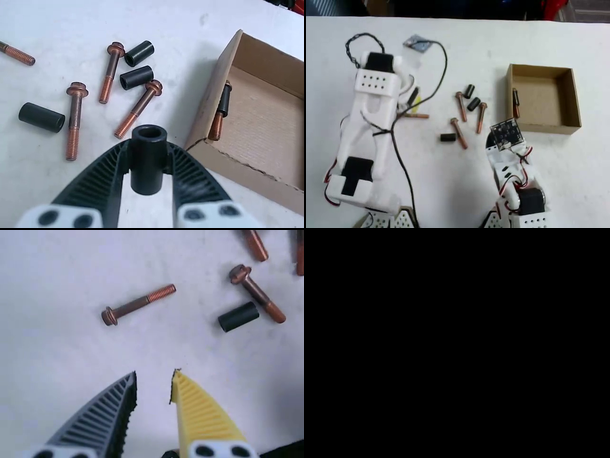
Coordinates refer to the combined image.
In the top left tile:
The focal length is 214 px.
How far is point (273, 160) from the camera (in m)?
0.241
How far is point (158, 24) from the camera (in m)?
0.302
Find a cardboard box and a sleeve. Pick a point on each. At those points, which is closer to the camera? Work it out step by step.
Cardboard box: pixel (213, 95), depth ≈ 20.9 cm
Sleeve: pixel (148, 173), depth ≈ 12.3 cm
Depths: 12.3 < 20.9
Closer: sleeve
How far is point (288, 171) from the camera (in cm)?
23.9
